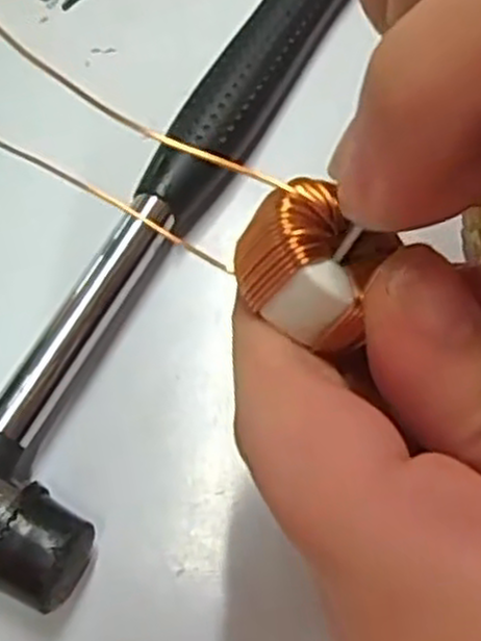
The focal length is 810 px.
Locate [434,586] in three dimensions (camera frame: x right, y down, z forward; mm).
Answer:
(18, 25, 80)

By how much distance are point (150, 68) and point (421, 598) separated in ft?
0.72

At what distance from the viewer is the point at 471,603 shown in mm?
78

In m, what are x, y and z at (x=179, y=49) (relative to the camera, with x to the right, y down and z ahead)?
(-0.020, -0.091, 0.268)

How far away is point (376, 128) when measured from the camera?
9.5 centimetres

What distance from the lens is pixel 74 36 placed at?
0.27 meters

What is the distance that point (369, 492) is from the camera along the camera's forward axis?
3.62 inches

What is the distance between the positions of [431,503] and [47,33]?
0.23 meters

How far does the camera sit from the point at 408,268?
0.350ft

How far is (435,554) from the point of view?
0.08m

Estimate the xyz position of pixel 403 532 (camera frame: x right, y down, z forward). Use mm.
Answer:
(17, 22, 86)

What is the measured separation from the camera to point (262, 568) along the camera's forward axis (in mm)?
193

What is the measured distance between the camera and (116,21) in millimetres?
272

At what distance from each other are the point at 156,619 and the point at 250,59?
157mm

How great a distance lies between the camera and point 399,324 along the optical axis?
4.19 inches
